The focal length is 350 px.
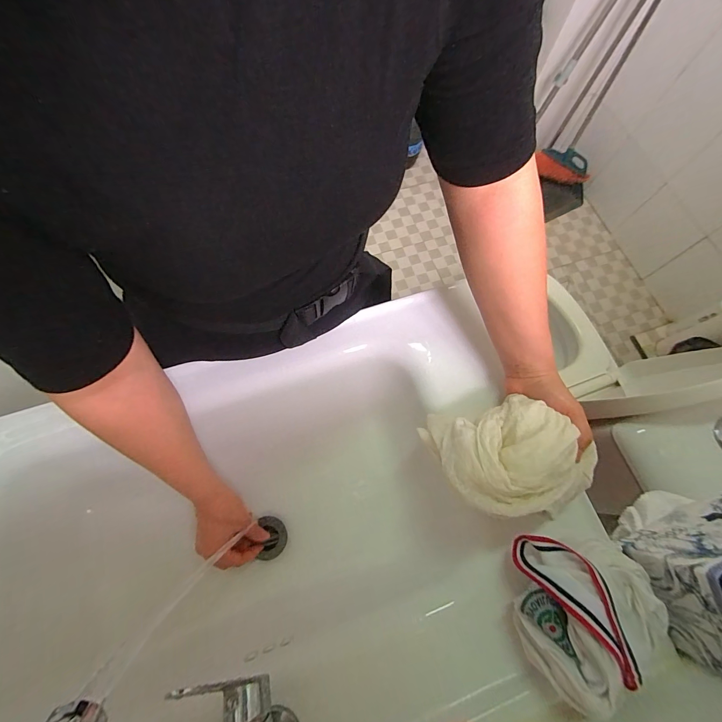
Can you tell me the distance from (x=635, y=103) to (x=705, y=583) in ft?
5.431

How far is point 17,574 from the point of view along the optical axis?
15.76 inches

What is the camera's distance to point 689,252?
1.291 meters

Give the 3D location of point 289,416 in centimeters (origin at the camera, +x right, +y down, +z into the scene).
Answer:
(-11.5, 8.9, 55.6)

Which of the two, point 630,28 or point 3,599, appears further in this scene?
point 630,28

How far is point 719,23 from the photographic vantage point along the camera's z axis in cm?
99.7

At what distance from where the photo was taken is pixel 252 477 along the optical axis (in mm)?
539

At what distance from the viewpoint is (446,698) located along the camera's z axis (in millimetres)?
361

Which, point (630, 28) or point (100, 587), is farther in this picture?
point (630, 28)

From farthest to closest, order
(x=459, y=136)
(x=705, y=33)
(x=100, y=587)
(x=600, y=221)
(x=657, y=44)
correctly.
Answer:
(x=600, y=221) → (x=657, y=44) → (x=705, y=33) → (x=100, y=587) → (x=459, y=136)

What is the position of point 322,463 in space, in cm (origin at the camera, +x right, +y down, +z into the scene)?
(-5.9, 15.7, 53.2)

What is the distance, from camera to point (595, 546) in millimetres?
355

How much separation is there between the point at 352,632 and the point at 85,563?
0.352 m

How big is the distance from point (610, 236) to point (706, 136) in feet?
1.393

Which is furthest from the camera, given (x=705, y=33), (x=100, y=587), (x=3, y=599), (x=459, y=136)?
(x=705, y=33)

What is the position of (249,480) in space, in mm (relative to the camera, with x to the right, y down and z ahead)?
(-173, 185, 538)

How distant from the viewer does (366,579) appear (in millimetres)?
454

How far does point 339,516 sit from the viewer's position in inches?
19.69

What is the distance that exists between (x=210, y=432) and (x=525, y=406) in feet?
1.489

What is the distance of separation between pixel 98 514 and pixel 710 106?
1.906 m

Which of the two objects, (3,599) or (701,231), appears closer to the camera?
(3,599)

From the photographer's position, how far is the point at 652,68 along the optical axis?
1.181m

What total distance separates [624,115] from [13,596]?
6.782 ft
